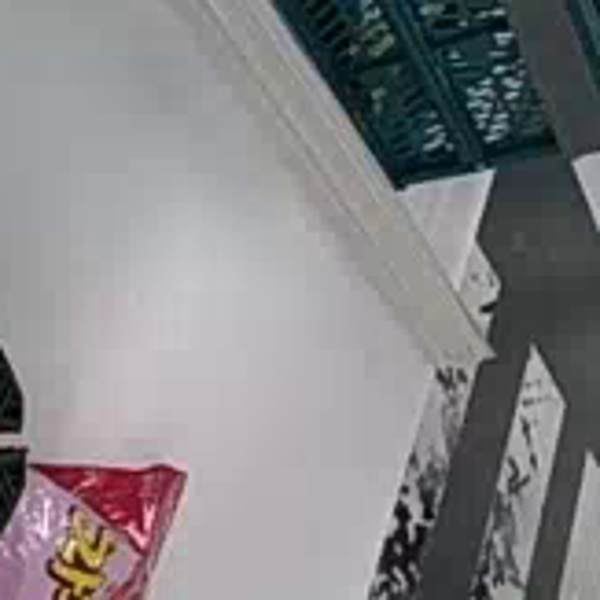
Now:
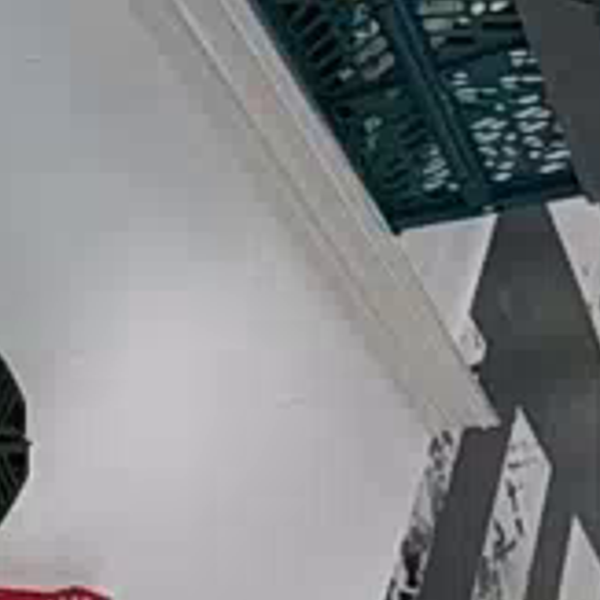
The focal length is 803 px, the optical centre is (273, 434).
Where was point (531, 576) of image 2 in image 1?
[545, 510]
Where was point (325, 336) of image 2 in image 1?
[339, 282]
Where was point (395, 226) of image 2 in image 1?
[398, 183]
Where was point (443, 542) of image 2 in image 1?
[458, 478]
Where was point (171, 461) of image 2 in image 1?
[212, 389]
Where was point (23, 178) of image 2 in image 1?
[92, 160]
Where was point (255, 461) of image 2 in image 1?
[281, 390]
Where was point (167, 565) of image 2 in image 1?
[211, 473]
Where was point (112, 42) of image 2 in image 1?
[156, 39]
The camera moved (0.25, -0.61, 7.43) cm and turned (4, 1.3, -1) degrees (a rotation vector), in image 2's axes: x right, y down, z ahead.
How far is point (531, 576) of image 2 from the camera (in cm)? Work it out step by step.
In image 1: (545, 510)
Lens distortion: small
With the camera's turn undone = (545, 510) rotated by (-4, -1.3, 1) degrees = (525, 571)
Parallax in x = 525 - 531 = -6 px, too small to triangulate
Depth ≈ 279.6 cm
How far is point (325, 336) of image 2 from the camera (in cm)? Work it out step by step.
In image 1: (339, 282)
Lens distortion: small
With the camera's turn undone = (339, 282) rotated by (-4, -1.3, 1) degrees = (322, 341)
Parallax in y = 341 - 336 = 5 px, too small to triangulate
Depth ≈ 43.8 cm
